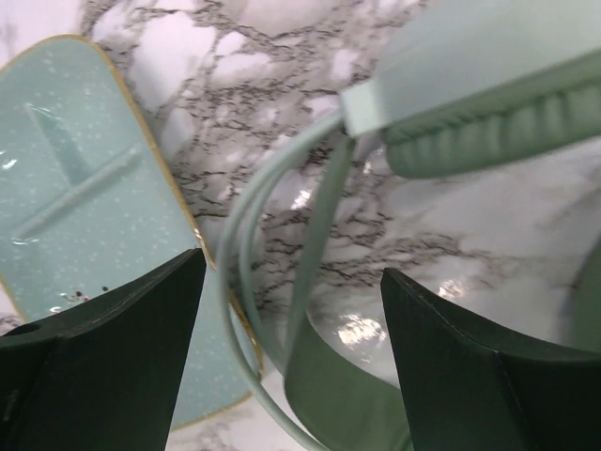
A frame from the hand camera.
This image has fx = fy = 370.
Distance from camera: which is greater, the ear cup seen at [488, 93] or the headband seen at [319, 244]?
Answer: I'd go with the headband.
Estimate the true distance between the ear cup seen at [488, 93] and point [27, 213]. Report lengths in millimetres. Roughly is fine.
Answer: They're about 251 millimetres apart.
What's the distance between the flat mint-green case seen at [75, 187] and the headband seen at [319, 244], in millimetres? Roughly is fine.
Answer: About 146 millimetres, straight-line.
